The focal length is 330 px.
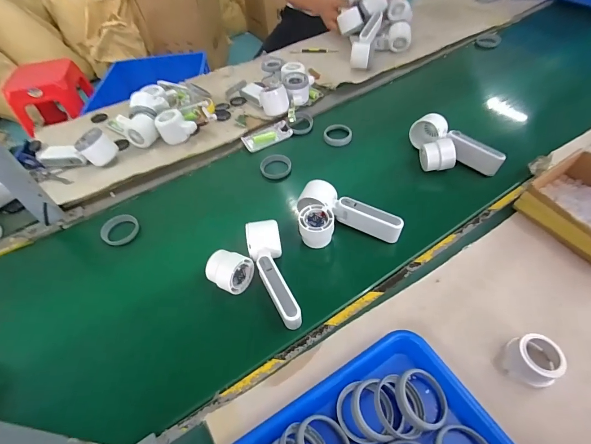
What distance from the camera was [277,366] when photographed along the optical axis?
411 millimetres

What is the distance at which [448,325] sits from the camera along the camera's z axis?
1.437ft

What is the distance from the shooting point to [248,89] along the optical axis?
849 millimetres

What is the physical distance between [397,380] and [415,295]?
13.0cm

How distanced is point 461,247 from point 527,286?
9.8 centimetres

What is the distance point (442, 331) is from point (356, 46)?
755 millimetres

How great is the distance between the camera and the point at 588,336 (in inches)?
16.35

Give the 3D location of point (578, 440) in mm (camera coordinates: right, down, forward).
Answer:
(305, 235, 354)

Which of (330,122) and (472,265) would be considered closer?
(472,265)

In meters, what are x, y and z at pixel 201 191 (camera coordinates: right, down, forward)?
(-0.192, -0.063, 0.671)

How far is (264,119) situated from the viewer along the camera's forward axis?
0.76m

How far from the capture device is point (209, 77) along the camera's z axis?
972mm

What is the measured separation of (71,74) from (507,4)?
2433 millimetres

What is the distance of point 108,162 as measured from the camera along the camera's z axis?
686 mm

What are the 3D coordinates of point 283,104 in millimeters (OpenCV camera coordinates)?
(-27, -265, 744)

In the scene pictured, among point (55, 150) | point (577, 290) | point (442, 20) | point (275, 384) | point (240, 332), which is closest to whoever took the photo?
point (275, 384)

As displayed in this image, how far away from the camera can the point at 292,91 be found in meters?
0.77

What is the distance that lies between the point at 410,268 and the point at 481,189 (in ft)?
0.96

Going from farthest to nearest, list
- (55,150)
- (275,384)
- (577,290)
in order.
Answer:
(55,150), (577,290), (275,384)

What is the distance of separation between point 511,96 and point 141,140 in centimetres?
176.0

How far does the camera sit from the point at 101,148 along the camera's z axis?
66.8 centimetres

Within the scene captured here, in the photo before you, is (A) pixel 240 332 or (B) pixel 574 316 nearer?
(B) pixel 574 316
